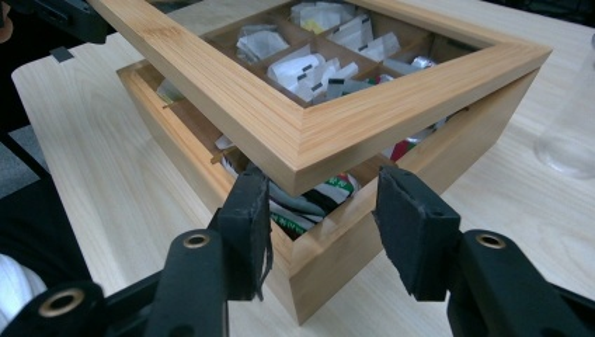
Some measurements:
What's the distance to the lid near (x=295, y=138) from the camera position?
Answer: Approximately 9.2 cm.
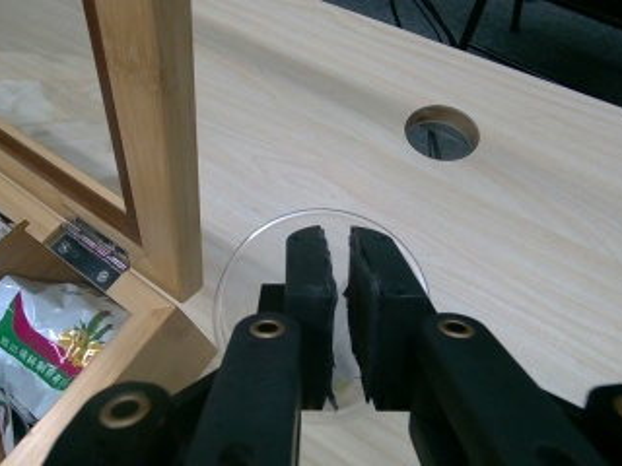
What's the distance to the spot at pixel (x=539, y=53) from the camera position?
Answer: Approximately 121.5 cm.
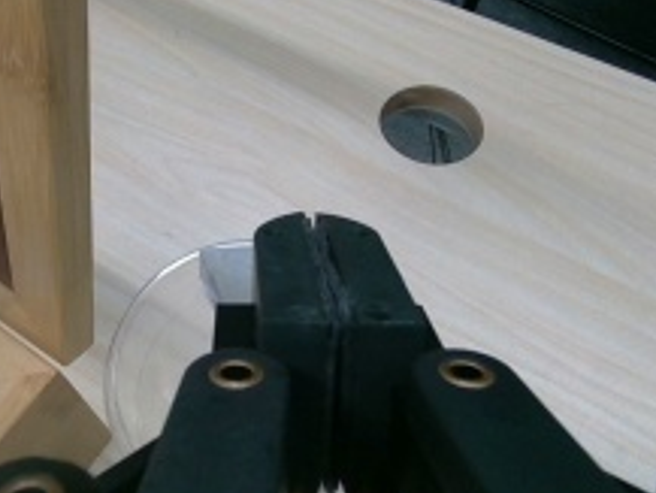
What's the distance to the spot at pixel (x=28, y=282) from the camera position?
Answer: Approximately 16.2 cm.
